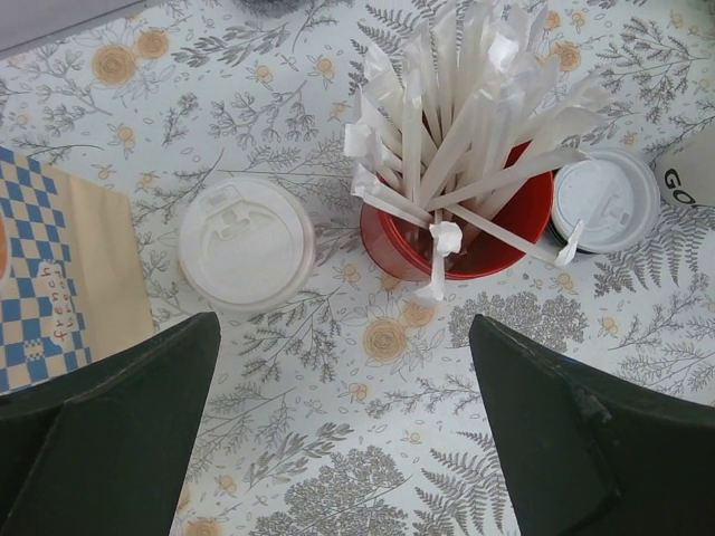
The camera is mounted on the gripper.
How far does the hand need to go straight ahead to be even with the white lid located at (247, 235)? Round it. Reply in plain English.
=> Projected onto the approach axis, the distance from the fingertips to the white lid located at (247, 235) comes to 11 centimeters.
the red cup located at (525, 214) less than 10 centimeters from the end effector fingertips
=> Nope.
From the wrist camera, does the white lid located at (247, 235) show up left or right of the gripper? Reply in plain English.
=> Compared with the jaws, the white lid located at (247, 235) is off to the left.
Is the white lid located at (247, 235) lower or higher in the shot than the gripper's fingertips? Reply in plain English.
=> The white lid located at (247, 235) is higher in the shot.
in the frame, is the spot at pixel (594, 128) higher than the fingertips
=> Yep.
